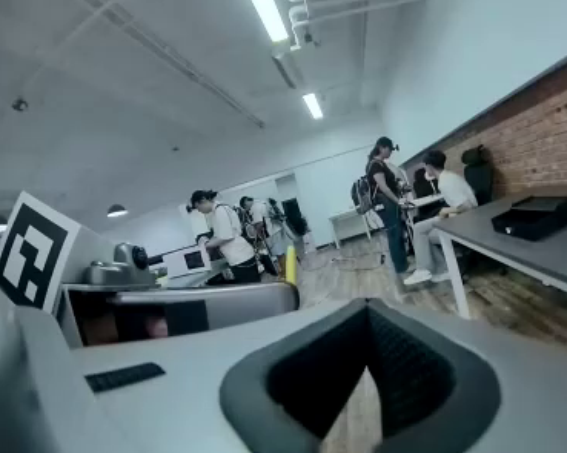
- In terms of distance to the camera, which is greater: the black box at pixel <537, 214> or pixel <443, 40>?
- Pixel <443, 40>.
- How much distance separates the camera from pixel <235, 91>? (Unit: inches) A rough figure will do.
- 146 inches.
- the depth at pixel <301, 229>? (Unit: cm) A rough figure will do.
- 558 centimeters.
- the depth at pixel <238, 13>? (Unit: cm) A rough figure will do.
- 202 centimeters.
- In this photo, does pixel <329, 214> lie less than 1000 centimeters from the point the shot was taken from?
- Yep.
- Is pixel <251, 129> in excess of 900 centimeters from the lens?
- Nope.
